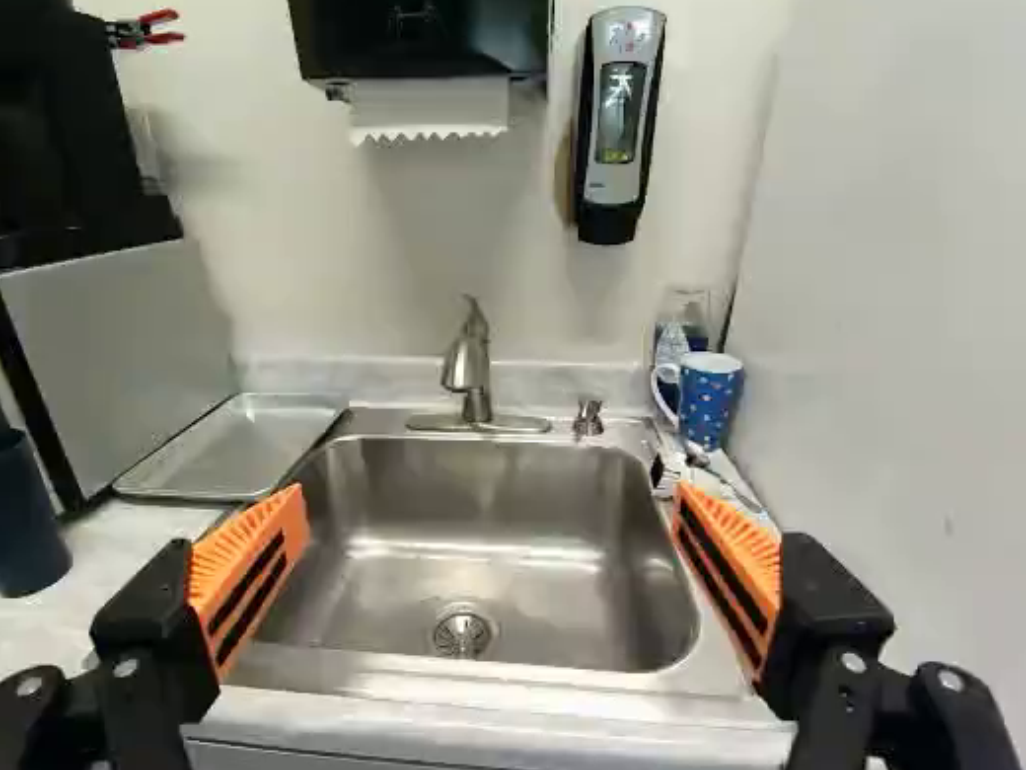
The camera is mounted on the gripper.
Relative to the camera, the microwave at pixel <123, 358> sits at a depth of 0.656 m.
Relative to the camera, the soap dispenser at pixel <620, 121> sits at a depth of 0.648 m.
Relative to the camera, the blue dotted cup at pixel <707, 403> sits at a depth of 0.722 m.
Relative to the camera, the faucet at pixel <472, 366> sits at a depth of 0.596 m.
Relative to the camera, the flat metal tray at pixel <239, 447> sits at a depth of 0.785 m.
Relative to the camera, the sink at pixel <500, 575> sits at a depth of 0.789 m.
